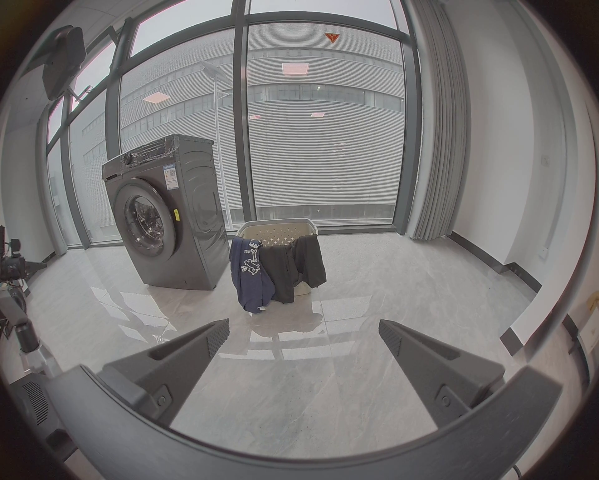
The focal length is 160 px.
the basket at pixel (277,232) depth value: 926 mm
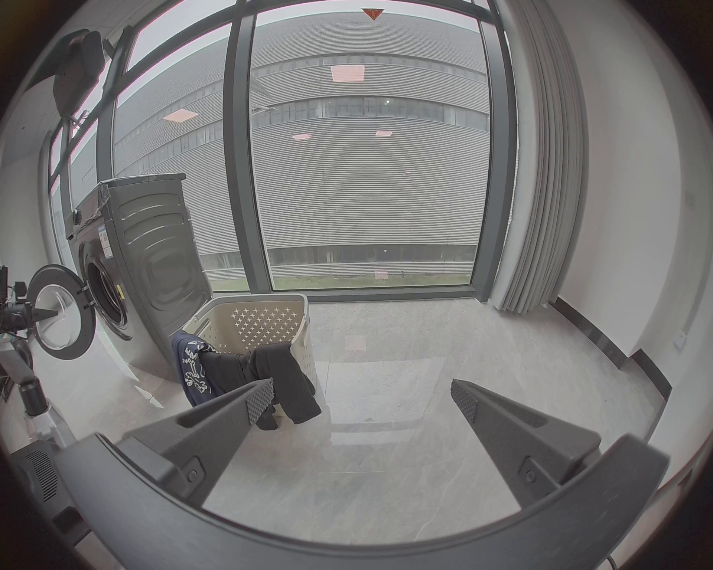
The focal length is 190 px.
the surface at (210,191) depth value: 949 mm
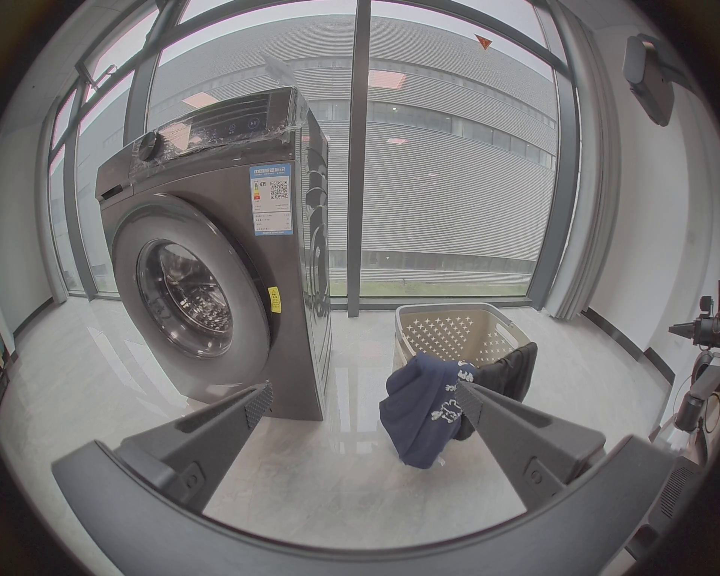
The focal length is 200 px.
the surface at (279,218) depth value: 284 mm
